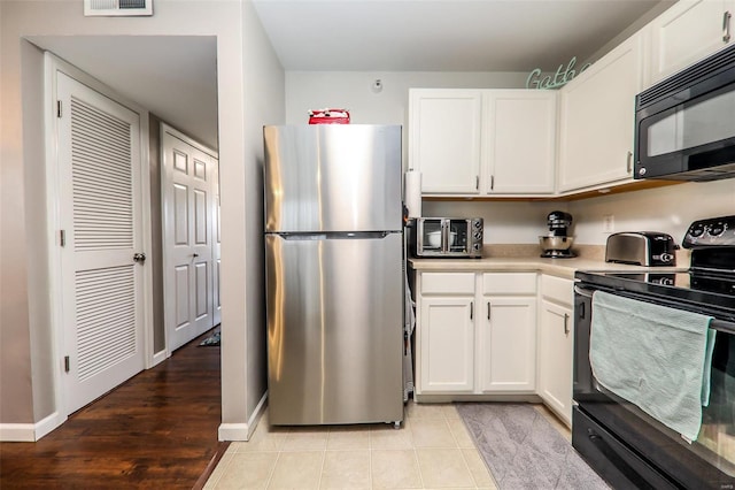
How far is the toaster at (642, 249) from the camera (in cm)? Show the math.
Opposite edges: (605, 247), (679, 247)
Physical size ~ 37.6 cm
Size in the image = 679 - 605 = 74 px
Focal length ~ 330 px
Distance = focal length * physical size / size in the image = 330 * 37.6 / 74 = 167.7 cm
